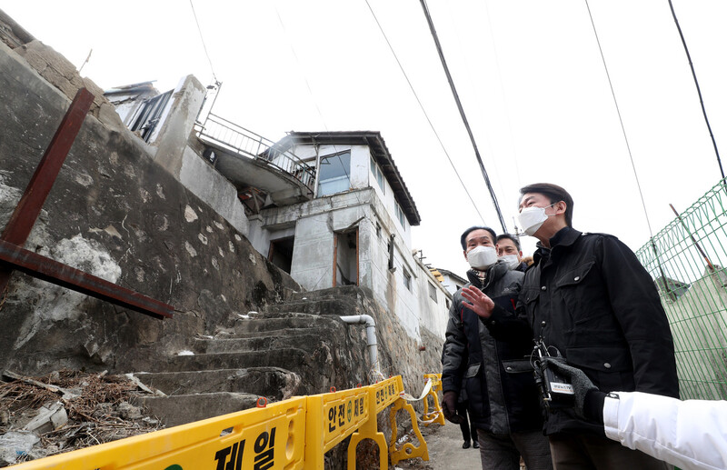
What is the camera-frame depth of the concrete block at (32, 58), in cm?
294.9
